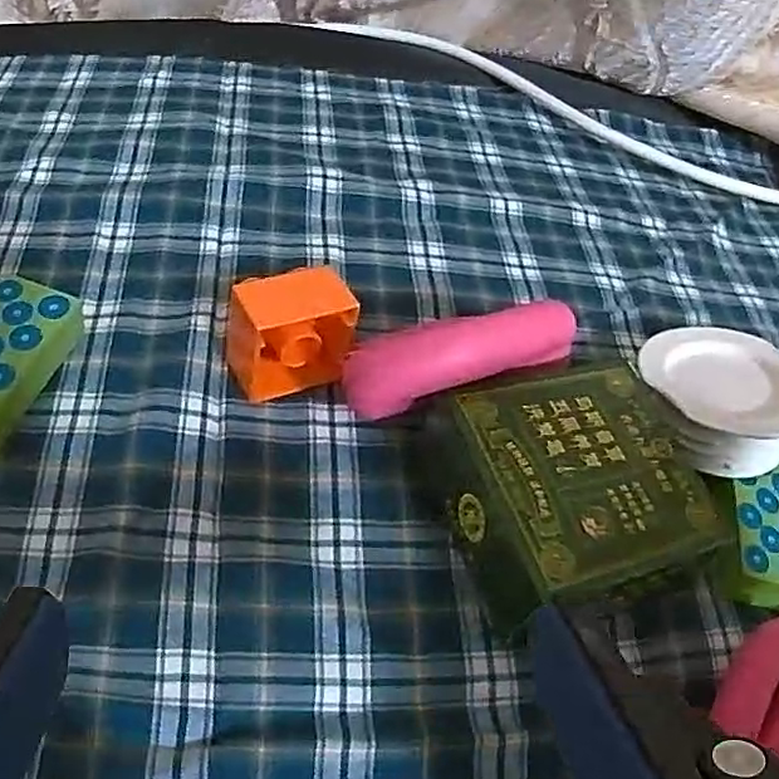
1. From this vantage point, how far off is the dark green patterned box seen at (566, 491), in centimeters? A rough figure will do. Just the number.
18
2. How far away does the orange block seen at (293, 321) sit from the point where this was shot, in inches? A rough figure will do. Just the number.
8
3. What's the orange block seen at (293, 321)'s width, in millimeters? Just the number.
37
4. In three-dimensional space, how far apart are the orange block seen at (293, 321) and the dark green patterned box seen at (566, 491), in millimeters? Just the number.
85
